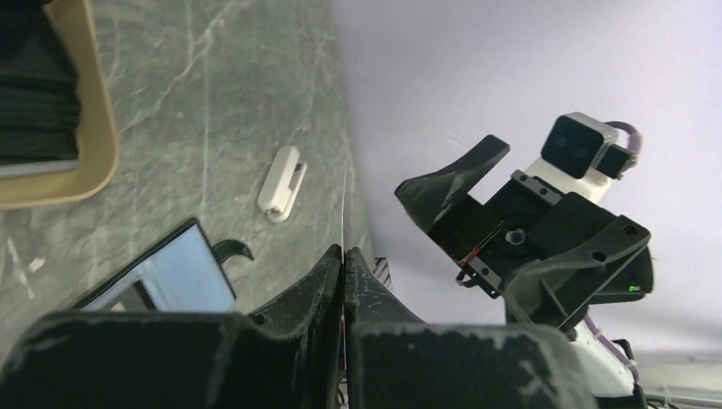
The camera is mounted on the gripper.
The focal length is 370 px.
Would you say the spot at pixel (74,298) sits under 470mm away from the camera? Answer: Yes.
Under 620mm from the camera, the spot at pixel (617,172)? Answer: Yes.
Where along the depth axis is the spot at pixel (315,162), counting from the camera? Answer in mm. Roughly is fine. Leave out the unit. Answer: 604
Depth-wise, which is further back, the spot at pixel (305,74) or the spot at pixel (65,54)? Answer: spot at pixel (305,74)
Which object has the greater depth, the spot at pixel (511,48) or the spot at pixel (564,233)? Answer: spot at pixel (511,48)
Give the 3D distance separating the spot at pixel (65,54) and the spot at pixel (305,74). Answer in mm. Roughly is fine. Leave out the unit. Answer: 388
